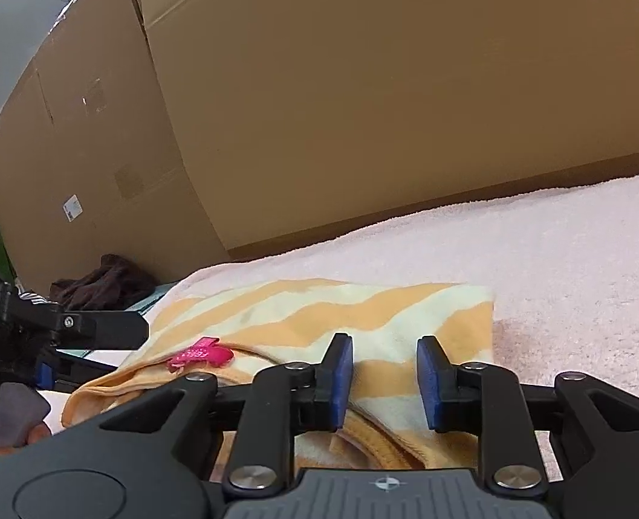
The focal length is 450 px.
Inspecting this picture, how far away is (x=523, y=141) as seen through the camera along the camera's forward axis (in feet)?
1.172

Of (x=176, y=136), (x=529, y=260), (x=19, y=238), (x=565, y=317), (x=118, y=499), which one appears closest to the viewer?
(x=118, y=499)

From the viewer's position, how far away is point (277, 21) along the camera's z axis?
0.446 metres

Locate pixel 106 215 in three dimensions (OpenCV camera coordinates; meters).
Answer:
(-0.372, -0.072, 0.718)

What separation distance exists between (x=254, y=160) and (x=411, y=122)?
19.9cm

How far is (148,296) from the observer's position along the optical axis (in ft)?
2.212

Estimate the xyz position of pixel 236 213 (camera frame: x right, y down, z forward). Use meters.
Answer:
(-0.106, -0.057, 0.566)

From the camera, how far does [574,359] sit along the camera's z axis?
5.70 inches

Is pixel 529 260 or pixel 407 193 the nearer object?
pixel 529 260

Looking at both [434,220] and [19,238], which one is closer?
[434,220]

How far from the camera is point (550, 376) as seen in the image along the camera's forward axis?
143 mm

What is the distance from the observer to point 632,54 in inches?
10.87

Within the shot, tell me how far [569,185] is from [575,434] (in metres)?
0.344

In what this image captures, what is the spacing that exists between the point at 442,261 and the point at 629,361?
0.595 feet

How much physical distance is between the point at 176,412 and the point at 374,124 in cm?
39.5

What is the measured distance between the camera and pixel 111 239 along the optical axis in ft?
2.419

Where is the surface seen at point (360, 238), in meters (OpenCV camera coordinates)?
(0.039, -0.021, 0.437)

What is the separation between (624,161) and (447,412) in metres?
0.339

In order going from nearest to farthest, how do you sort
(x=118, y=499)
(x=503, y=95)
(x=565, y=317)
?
(x=118, y=499) < (x=565, y=317) < (x=503, y=95)

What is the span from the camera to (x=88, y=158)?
685 mm

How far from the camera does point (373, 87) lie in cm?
41.7

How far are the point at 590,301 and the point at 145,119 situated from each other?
0.595 metres

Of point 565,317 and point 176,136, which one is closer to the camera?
point 565,317
